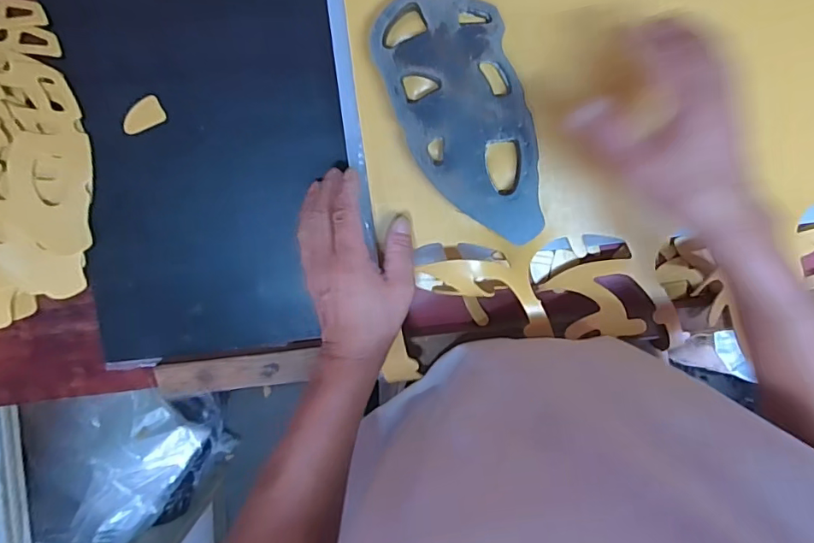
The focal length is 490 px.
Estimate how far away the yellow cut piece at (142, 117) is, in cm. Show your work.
Endpoints: (122, 129), (165, 110)
True span ≈ 4.3 cm
Span in the image = √((165 − 122)² + (129 − 110)²) = 47 px
Depth = focal length × true span ÷ span in the image = 490 × 4.3 ÷ 47 = 44.8 cm
